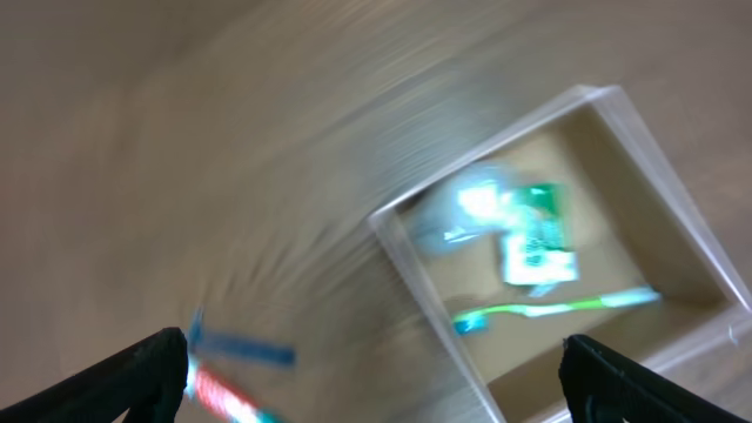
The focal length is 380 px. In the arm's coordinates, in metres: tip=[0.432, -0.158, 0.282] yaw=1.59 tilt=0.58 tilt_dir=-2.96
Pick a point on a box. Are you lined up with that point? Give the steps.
Box: at (404, 254)
Spot straight below the gripper: (406, 279)
Gap right in the picture ≈ -0.003 m
Gap up in the picture ≈ 0.025 m
Picture right, in the arm's axes = (cos(yaw), sin(yaw)) = (cos(1.59), sin(1.59)) = (-0.019, 1.000)
Picture up, in the arm's axes = (-sin(yaw), cos(yaw)) = (-1.000, -0.019)
Move = gap right · picture right + gap up · picture up = -0.003 · (-0.019, 1.000) + 0.025 · (-1.000, -0.019) = (-0.025, -0.003) m
Goal = tip + move = (0.432, -0.158) + (-0.025, -0.003) = (0.407, -0.161) m
Length of the move = √((-0.025)² + (-0.003)²) = 0.025 m
Lined up (within 0.02 m)? 0.025 ≥ 0.02, so no
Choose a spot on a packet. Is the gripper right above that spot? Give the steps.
Packet: at (535, 235)
Spot straight below the gripper: (406, 279)
Gap right in the picture ≈ 0.122 m
Gap up in the picture ≈ 0.044 m
Picture right, in the arm's axes = (cos(yaw), sin(yaw)) = (cos(1.59), sin(1.59)) = (-0.019, 1.000)
Picture up, in the arm's axes = (-sin(yaw), cos(yaw)) = (-1.000, -0.019)
Move = gap right · picture right + gap up · picture up = 0.122 · (-0.019, 1.000) + 0.044 · (-1.000, -0.019) = (-0.046, 0.121) m
Goal = tip + move = (0.432, -0.158) + (-0.046, 0.121) = (0.386, -0.037) m
Length of the move = √((-0.046)² + 0.121²) = 0.129 m
Lined up (within 0.02 m)? 0.129 ≥ 0.02, so no
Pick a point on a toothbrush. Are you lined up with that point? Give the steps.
Toothbrush: at (552, 308)
Spot straight below the gripper: (406, 279)
Gap right in the picture ≈ 0.140 m
Gap up in the picture ≈ -0.026 m
Picture right, in the arm's axes = (cos(yaw), sin(yaw)) = (cos(1.59), sin(1.59)) = (-0.019, 1.000)
Picture up, in the arm's axes = (-sin(yaw), cos(yaw)) = (-1.000, -0.019)
Move = gap right · picture right + gap up · picture up = 0.140 · (-0.019, 1.000) + (-0.026) · (-1.000, -0.019) = (0.023, 0.140) m
Goal = tip + move = (0.432, -0.158) + (0.023, 0.140) = (0.455, -0.018) m
Length of the move = √(0.023² + 0.140²) = 0.142 m
Lined up (within 0.02 m)? 0.142 ≥ 0.02, so no
